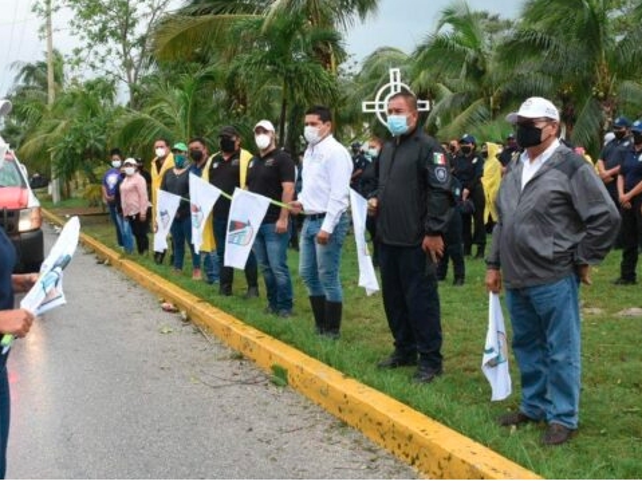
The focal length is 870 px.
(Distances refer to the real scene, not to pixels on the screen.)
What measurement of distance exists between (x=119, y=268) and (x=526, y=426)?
10.1 m

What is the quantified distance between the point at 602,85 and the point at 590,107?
45 cm

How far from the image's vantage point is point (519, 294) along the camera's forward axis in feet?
15.8

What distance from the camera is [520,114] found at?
4.72 meters

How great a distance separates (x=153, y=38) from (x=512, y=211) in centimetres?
1583

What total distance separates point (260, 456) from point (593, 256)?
2105 mm

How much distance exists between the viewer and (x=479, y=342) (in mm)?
6929

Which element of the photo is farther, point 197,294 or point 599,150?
point 599,150

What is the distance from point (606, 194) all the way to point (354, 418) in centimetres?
199

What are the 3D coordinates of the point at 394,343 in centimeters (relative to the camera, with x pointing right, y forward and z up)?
(55, 645, -77)

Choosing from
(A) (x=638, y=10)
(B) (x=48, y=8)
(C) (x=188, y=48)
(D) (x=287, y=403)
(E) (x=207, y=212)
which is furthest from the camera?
(B) (x=48, y=8)

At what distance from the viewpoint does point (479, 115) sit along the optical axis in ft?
67.6

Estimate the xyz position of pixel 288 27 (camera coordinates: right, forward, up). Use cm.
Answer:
(-55, 1486, 364)

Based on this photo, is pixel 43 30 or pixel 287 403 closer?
pixel 287 403

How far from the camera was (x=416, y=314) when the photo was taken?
5848 mm

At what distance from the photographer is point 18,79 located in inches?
2539

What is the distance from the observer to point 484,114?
20.6m

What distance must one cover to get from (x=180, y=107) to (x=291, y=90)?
3.79 meters

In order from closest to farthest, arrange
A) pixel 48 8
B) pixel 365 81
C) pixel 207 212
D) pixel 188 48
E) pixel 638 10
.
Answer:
pixel 207 212, pixel 638 10, pixel 188 48, pixel 365 81, pixel 48 8

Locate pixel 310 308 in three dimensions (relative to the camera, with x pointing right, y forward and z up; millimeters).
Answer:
(-110, 8971, -704)

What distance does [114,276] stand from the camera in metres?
13.2

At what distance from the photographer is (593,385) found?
5.59m

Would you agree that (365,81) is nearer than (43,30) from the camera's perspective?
Yes
